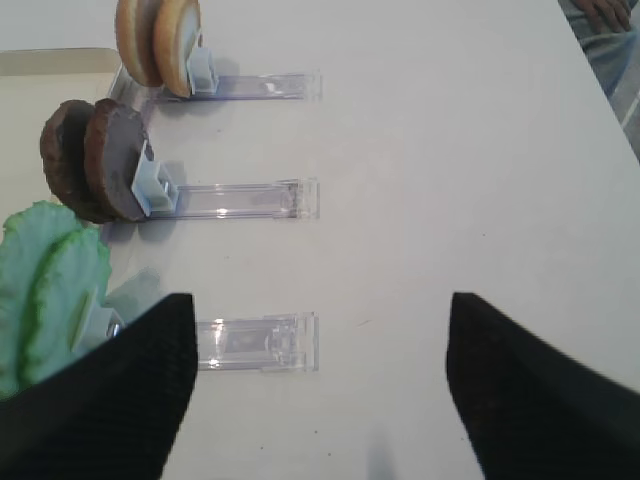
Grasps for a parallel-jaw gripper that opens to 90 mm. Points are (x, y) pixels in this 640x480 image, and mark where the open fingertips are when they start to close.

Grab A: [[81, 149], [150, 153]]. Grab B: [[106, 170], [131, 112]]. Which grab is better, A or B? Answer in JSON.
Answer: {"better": "A", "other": "finger_hits_object"}

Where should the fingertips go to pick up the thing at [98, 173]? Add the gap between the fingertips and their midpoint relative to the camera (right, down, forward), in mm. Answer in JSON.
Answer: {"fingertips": [[67, 166], [160, 136]], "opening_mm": 67, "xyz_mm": [-151, -53, 357]}

